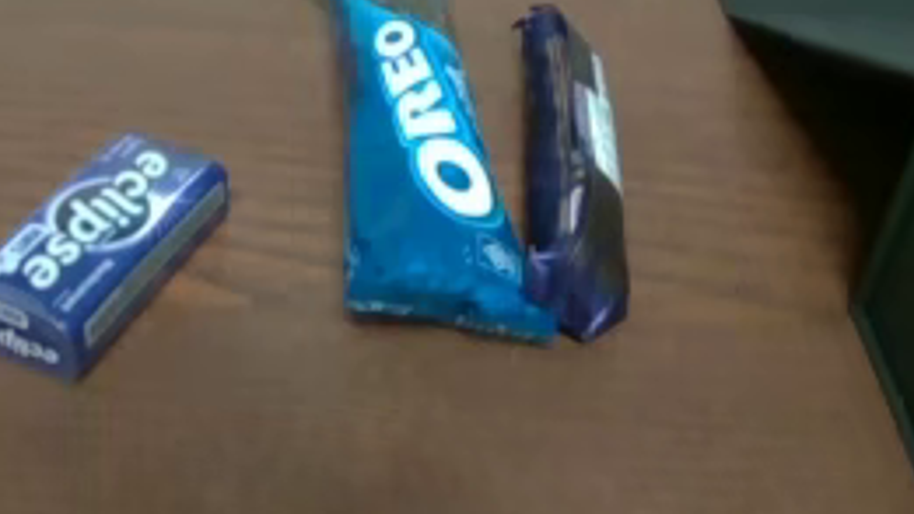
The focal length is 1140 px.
Were this image turned on its side counterclockwise, would the blue Oreo packet at (x=435, y=260) be shown above or below the small blue Eclipse gum packet at (x=61, y=284)?

above

To list the blue Oreo packet at (x=435, y=260) after the small blue Eclipse gum packet at (x=61, y=284) when naming things across the image from one edge to the other, which edge, left or right, do you begin at?

left

